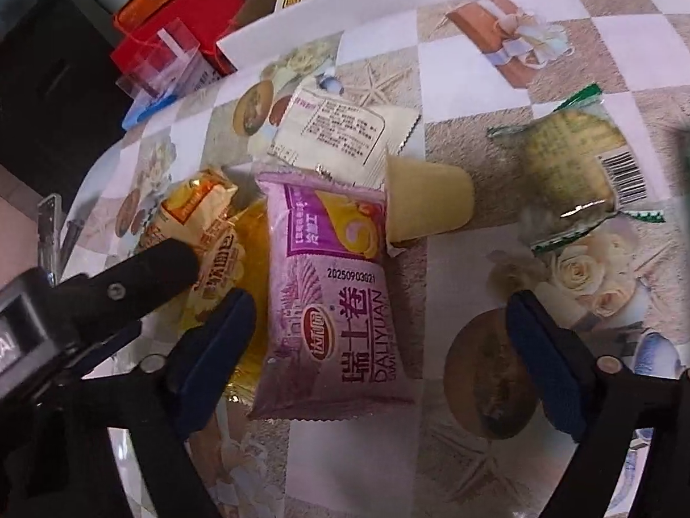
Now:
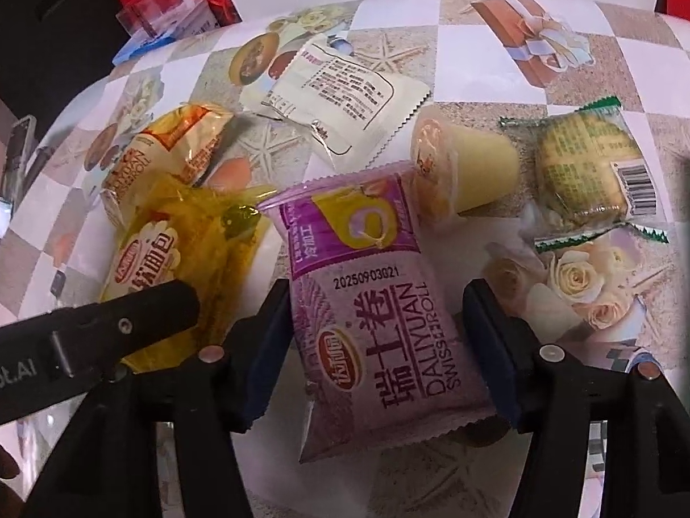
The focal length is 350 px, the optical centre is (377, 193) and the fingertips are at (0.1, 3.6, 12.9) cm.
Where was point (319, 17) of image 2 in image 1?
[306, 57]
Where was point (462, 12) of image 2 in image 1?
[438, 26]
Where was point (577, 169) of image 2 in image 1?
[561, 170]
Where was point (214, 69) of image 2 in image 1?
[219, 124]
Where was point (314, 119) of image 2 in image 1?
[316, 162]
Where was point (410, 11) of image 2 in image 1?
[390, 33]
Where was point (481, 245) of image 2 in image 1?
[484, 254]
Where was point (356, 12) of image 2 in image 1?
[339, 46]
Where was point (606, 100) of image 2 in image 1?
[586, 90]
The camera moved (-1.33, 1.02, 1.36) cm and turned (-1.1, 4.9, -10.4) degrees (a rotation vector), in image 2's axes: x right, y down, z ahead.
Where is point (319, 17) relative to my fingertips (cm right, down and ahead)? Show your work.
In image 1: (306, 57)
Lens distortion: too large to triangulate
Estimated depth ≈ 23.9 cm
Right of the camera ≈ -4.4 cm
Down from the camera ≈ -13.3 cm
From the fingertips = (right, down, depth) − fingertips = (-4.4, -13.3, 23.9) − (0.1, 3.6, 12.9) = (-4.5, -16.9, 11.0) cm
Between the fingers? no
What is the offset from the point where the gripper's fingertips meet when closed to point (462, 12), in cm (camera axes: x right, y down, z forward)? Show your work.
In image 1: (438, 26)
Lens distortion: too large to triangulate
Estimated depth ≈ 21.1 cm
Right of the camera ≈ 5.8 cm
Down from the camera ≈ -12.3 cm
From the fingertips = (right, down, depth) − fingertips = (5.8, -12.3, 21.1) − (0.1, 3.6, 12.9) = (5.7, -15.9, 8.2) cm
Between the fingers? no
